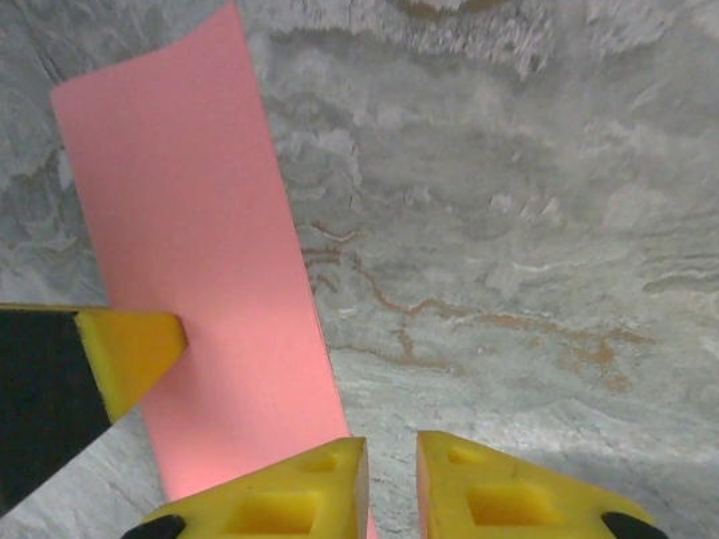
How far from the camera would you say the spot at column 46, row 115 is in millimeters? 250 mm.
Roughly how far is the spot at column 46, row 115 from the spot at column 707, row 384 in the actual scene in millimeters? 279 mm.
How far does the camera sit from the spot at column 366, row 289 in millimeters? 149 mm.
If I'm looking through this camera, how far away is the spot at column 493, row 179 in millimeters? 118 mm.
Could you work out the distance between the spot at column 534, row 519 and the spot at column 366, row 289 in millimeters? 86 mm.
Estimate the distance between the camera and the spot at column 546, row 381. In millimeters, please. 120 mm.
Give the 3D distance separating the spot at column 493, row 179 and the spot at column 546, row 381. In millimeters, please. 49 mm.
